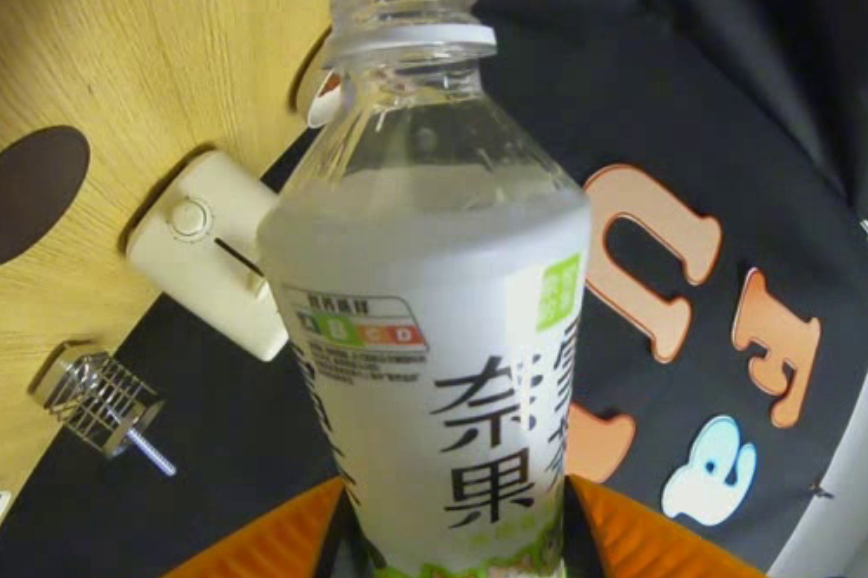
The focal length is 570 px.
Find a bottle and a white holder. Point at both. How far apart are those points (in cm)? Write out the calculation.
Bottle: pixel (424, 231), depth ≈ 7.6 cm
White holder: pixel (209, 209), depth ≈ 38.6 cm
Gap in the image plane ≈ 18.4 cm
Depth gap = 38.6 − 7.6 = 31.0 cm
Straight-line distance = √(gap in the image plane² + depth gap²) = √(18.4² + 31.0²) = 36.0 cm
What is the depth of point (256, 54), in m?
0.373
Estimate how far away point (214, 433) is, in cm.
57.1
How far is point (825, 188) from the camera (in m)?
1.105
